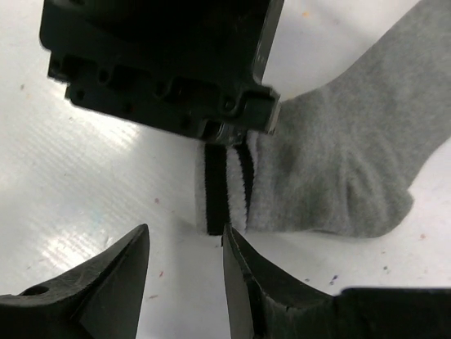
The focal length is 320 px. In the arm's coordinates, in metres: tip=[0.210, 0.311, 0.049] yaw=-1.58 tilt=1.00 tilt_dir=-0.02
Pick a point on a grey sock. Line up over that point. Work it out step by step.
Grey sock: at (350, 146)
Spot straight below the gripper: (186, 234)
Gap right in the picture ≈ 0.101 m
Gap up in the picture ≈ 0.055 m
Picture right, in the arm's axes = (cos(yaw), sin(yaw)) = (cos(-1.58), sin(-1.58)) = (-0.009, -1.000)
Picture up, in the arm's axes = (-sin(yaw), cos(yaw)) = (1.000, -0.009)
Move = gap right × picture right + gap up × picture up = 0.101 × (-0.009, -1.000) + 0.055 × (1.000, -0.009) = (0.054, -0.101) m
Target = tip + move = (0.210, 0.311) + (0.054, -0.101) = (0.264, 0.210) m
Distance to move = √(0.054² + (-0.101)²) = 0.115 m
Lined up before moving (within 0.02 m)? 0.115 ≥ 0.02, so no
